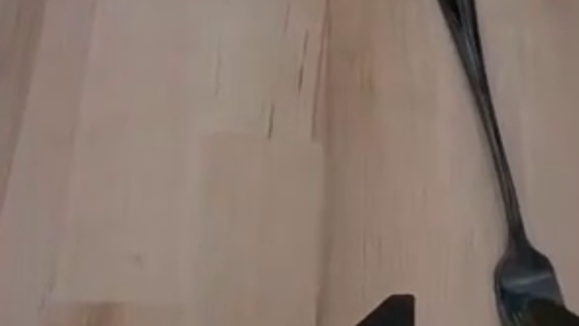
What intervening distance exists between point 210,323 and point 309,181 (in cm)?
6.4

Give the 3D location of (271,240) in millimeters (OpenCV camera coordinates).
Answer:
(-6, 29, 244)

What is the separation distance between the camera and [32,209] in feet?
0.830

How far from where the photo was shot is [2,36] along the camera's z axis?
0.278 m

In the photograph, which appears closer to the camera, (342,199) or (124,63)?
(342,199)

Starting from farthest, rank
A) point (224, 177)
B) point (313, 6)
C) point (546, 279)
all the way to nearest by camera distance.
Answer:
point (313, 6), point (224, 177), point (546, 279)

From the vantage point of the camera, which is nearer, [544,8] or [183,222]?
[183,222]

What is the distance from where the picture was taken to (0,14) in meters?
0.281

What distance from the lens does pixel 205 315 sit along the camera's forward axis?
23.6 cm

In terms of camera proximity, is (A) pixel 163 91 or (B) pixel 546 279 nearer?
(B) pixel 546 279

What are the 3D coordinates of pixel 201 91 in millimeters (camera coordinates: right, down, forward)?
(-33, -28, 266)

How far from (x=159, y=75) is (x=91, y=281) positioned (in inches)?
3.29

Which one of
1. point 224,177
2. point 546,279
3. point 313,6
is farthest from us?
point 313,6

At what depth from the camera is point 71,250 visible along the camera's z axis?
0.811ft

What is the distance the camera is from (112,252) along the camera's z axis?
0.246 m

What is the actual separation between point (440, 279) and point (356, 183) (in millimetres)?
50

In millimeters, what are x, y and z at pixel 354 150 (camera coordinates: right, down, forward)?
(26, -5, 254)

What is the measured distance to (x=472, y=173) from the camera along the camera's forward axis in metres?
0.248

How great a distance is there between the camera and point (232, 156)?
10.08 inches

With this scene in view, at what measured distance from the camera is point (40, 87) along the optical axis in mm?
270

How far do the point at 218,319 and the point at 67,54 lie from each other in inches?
4.75

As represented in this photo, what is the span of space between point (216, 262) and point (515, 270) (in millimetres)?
113

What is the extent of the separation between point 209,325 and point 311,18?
13.1 cm
